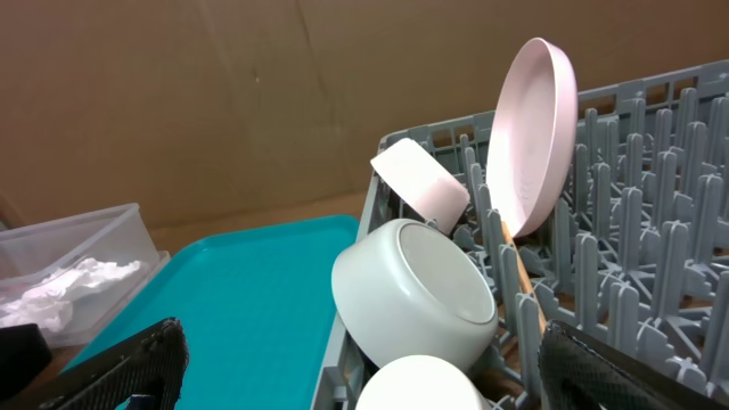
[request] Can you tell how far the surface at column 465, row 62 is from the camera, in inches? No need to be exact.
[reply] Estimated at 21 inches.
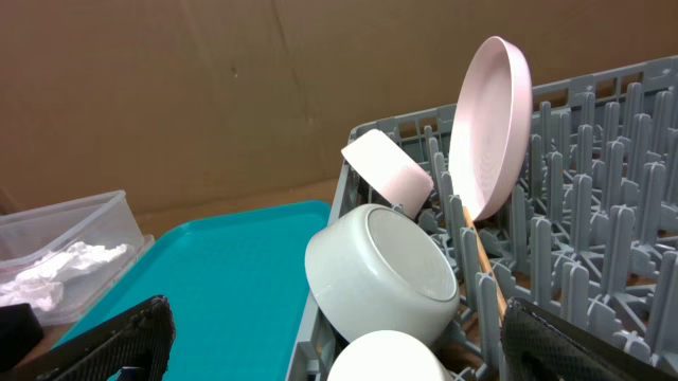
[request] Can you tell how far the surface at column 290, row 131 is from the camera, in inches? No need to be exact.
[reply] Estimated at 24 inches.
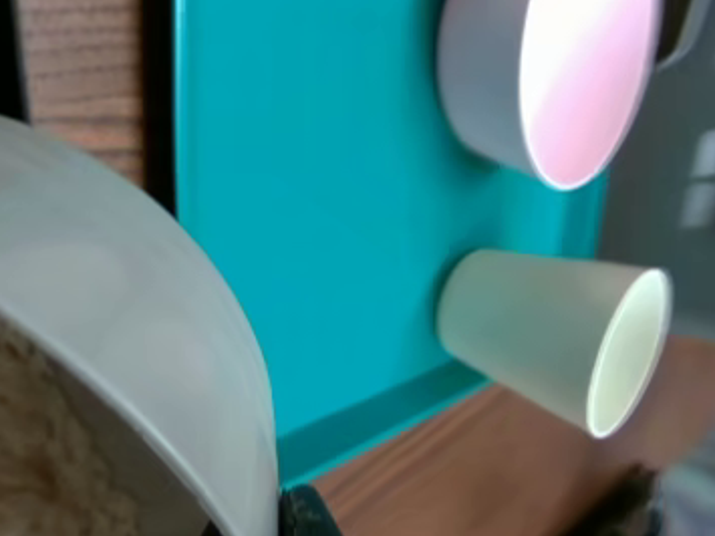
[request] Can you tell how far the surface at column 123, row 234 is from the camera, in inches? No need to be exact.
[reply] Estimated at 3 inches.
